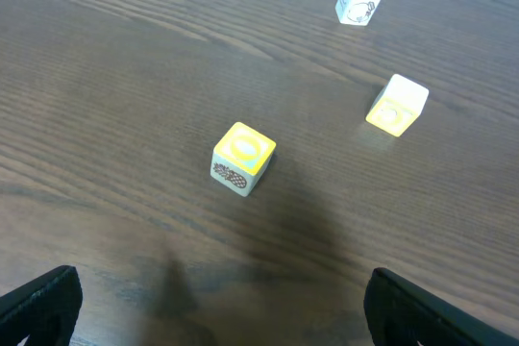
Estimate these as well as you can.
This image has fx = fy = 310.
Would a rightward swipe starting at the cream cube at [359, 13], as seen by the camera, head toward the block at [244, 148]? no
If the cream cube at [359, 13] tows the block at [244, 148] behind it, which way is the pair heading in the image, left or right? right
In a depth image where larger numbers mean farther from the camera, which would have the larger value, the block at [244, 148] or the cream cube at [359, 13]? the cream cube
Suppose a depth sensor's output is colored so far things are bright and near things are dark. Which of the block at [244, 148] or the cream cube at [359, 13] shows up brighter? the cream cube
